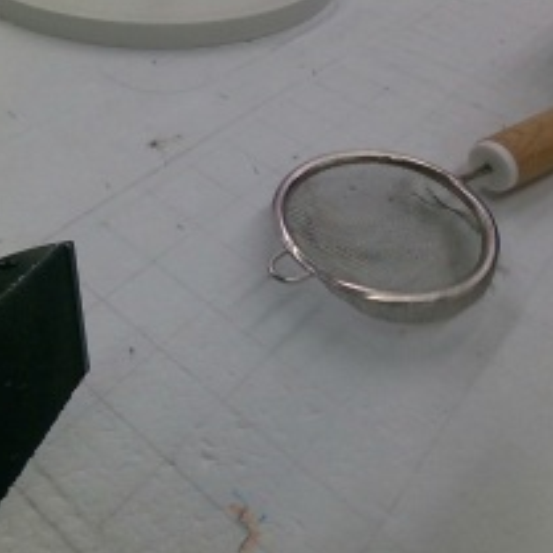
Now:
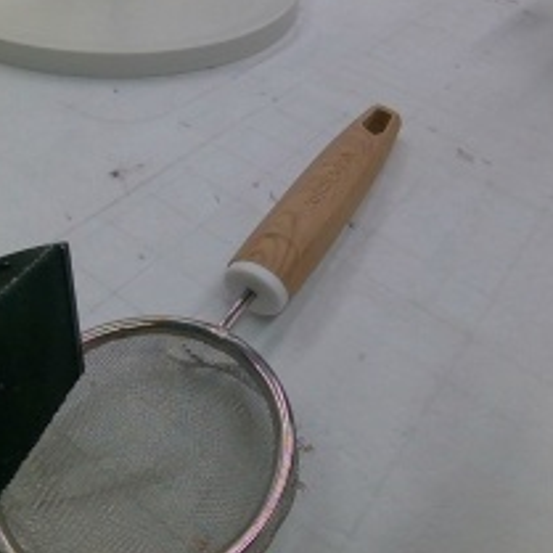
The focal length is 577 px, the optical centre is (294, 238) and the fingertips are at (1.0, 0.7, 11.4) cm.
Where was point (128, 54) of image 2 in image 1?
[167, 24]
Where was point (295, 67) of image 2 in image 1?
[335, 40]
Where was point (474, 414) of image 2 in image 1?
[518, 393]
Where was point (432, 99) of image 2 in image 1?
[477, 74]
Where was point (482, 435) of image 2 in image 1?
[526, 414]
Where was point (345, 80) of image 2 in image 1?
[386, 55]
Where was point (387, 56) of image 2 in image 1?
[430, 31]
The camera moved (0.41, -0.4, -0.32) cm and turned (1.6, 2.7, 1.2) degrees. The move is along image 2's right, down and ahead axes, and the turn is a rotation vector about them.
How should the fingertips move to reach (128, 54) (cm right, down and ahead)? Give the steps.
Same point in image 1: (167, 24)
Lens distortion: small
Without the rotation = (167, 24) rotated by (-1.6, -2.7, -1.2) degrees = (135, 43)
Shift in y = 43 - 54 = -11 px
Pixels from centre = 43 - 238 = -195 px
Depth = (focal length · move down - pixels from centre · move ahead) / shift = (577 · (-0.4) - (-195) · (-0.32)) / (-11) = (-230.8 - 62.4) / (-11) = -293.2 / (-11) = 26.7 cm
Right of the camera = (x - centre x) · depth / focal length = (128 - 294) · 26.7 / 577 = -7.7 cm
Down from the camera = (y - centre y) · depth / focal length = (54 - 238) · 26.7 / 577 = -8.5 cm
From the fingertips = (right, down, depth) - fingertips = (-7.7, -8.5, 26.7) - (1.0, 0.7, 11.4) = (-8.7, -9.2, 15.3) cm
Would closing now pinch that exact spot? no
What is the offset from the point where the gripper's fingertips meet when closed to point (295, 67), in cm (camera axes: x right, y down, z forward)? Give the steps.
Same point in image 1: (335, 40)
Lens distortion: small
Without the rotation = (335, 40) rotated by (-1.6, -2.7, -1.2) degrees = (304, 58)
Shift in x = 304 - 295 = 9 px, too small to triangulate
Depth ≈ 29.4 cm
Right of the camera = (x - centre x) · depth / focal length = (295 - 294) · 29.4 / 577 = 0.1 cm
Down from the camera = (y - centre y) · depth / focal length = (67 - 238) · 29.4 / 577 = -8.7 cm
From the fingertips = (right, down, depth) - fingertips = (0.1, -8.7, 29.4) - (1.0, 0.7, 11.4) = (-0.9, -9.4, 18.0) cm
Would closing now pinch that exact spot? no
